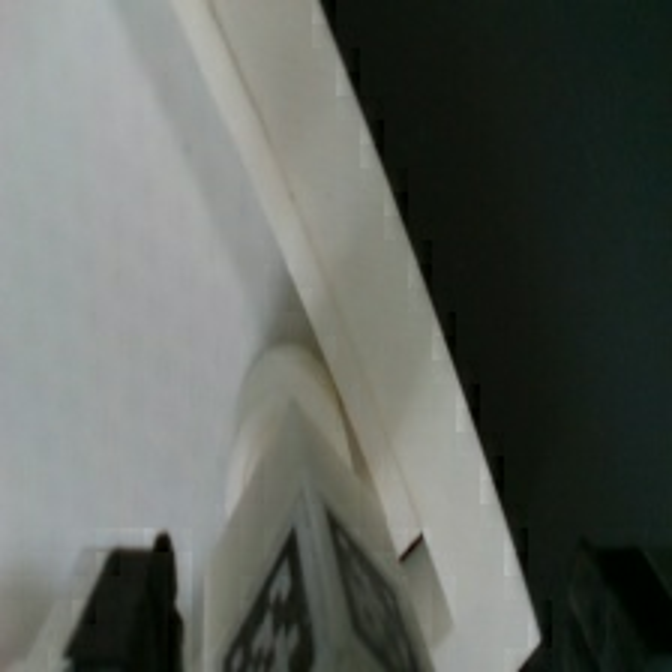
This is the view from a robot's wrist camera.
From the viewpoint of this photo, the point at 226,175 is 5.2 inches away.
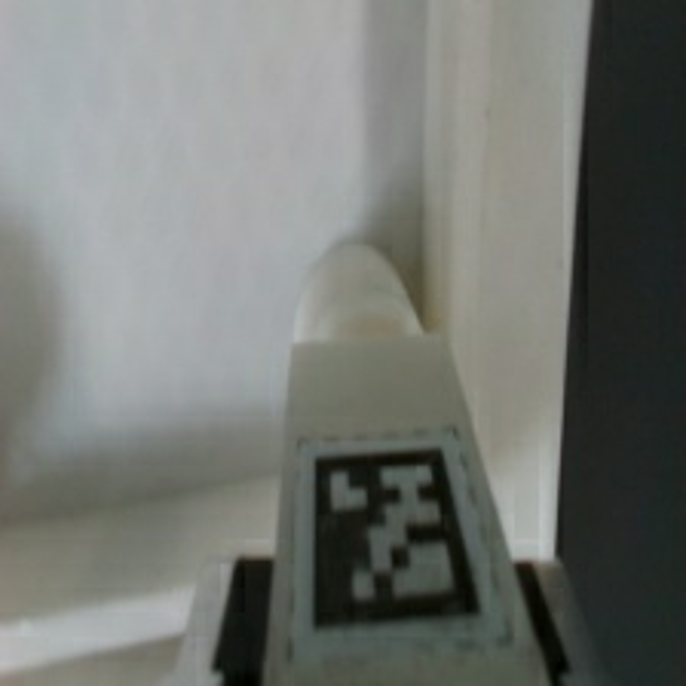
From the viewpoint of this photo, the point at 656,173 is 5.3 inches away.
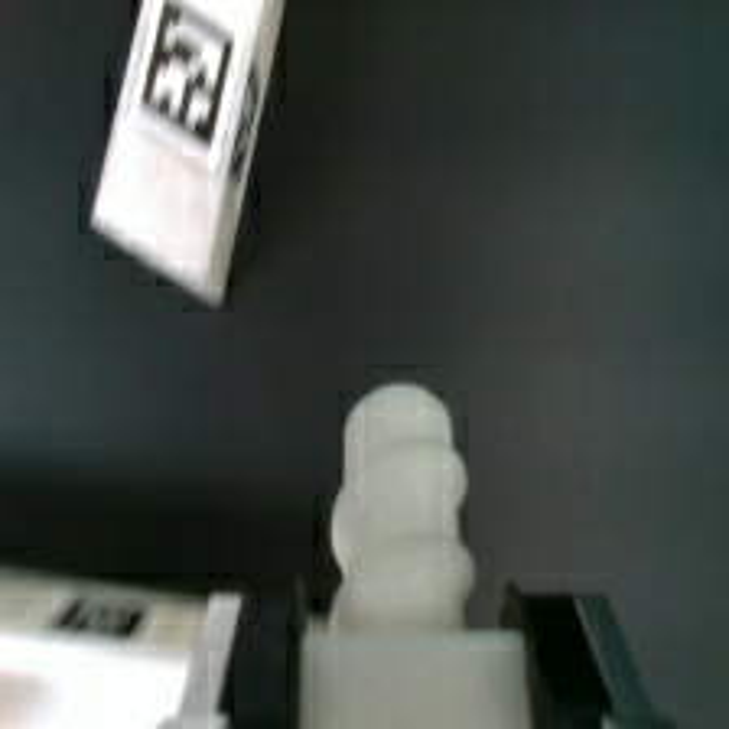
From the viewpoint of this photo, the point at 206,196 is 5.5 inches away.
